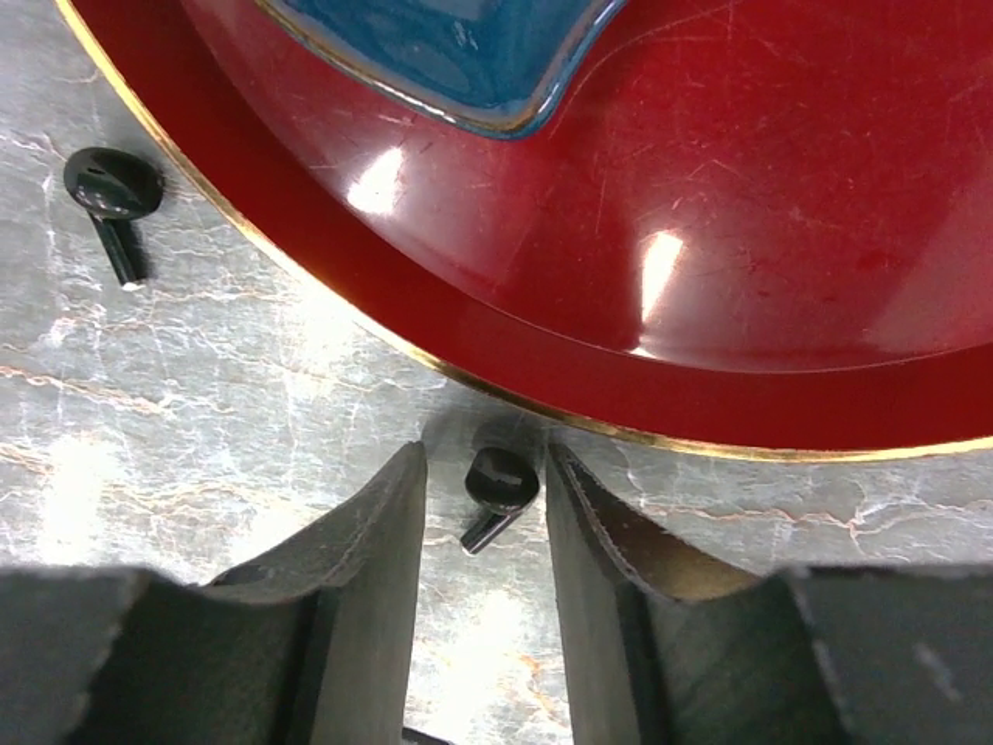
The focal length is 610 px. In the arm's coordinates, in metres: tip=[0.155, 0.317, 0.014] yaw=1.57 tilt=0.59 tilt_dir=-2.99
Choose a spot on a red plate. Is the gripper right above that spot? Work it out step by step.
Red plate: at (733, 255)
Spot straight below the gripper: (485, 458)
Error right in the picture: about 0.054 m
Error up in the picture: about 0.049 m
Picture right, in the arm's axes = (cos(yaw), sin(yaw)) = (cos(1.57), sin(1.57)) = (0.001, 1.000)
Picture up, in the arm's axes = (-sin(yaw), cos(yaw)) = (-1.000, 0.001)
Move = error right * picture right + error up * picture up = 0.054 * (0.001, 1.000) + 0.049 * (-1.000, 0.001) = (-0.049, 0.054) m
New position = tip + move = (0.155, 0.317) + (-0.049, 0.054) = (0.106, 0.371) m
Distance to move = sqrt((-0.049)^2 + 0.054^2) = 0.073 m
Lined up (within 0.02 m)? 0.073 >= 0.02, so no
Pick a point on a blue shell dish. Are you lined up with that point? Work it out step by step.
Blue shell dish: at (484, 65)
Spot straight below the gripper: (485, 458)
Error right in the picture: about 0.005 m
Error up in the picture: about 0.081 m
Picture right, in the arm's axes = (cos(yaw), sin(yaw)) = (cos(1.57), sin(1.57)) = (0.001, 1.000)
Picture up, in the arm's axes = (-sin(yaw), cos(yaw)) = (-1.000, 0.001)
Move = error right * picture right + error up * picture up = 0.005 * (0.001, 1.000) + 0.081 * (-1.000, 0.001) = (-0.081, 0.005) m
New position = tip + move = (0.155, 0.317) + (-0.081, 0.005) = (0.074, 0.322) m
Distance to move = sqrt((-0.081)^2 + 0.005^2) = 0.081 m
Lined up (within 0.02 m)? 0.081 >= 0.02, so no
